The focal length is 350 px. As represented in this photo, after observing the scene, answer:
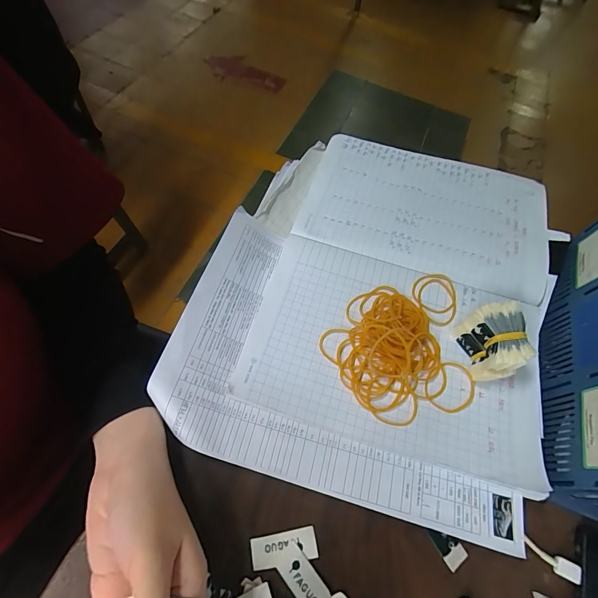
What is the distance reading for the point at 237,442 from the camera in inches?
10.52

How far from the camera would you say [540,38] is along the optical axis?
191.1 cm

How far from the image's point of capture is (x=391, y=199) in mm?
371

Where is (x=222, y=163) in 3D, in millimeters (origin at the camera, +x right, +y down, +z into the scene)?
(-297, -526, 1345)

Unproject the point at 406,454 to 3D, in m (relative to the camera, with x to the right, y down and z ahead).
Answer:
(0.083, 0.121, 0.269)

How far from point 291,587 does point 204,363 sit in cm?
16.9

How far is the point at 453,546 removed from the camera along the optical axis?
0.265 metres

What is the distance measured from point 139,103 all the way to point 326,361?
5.049ft

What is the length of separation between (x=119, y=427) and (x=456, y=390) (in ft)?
0.882

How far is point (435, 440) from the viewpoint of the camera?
272 mm

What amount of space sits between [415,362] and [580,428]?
0.125 metres

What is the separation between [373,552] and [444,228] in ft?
0.951

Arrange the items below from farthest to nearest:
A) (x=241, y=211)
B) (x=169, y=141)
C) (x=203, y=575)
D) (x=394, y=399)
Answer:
(x=169, y=141) → (x=241, y=211) → (x=394, y=399) → (x=203, y=575)

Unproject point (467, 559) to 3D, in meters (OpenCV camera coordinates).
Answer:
(0.128, 0.198, 0.262)

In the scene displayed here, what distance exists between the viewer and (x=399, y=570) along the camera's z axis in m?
0.254

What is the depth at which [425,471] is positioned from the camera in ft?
0.878

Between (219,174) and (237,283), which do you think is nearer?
(237,283)

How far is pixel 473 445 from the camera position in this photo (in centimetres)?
27.1

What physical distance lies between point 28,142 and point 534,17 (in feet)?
7.609

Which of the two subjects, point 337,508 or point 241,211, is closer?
point 337,508

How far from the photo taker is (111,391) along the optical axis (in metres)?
0.340

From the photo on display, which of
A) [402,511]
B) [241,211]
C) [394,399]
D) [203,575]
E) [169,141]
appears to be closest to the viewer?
[203,575]

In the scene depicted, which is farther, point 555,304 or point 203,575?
point 555,304
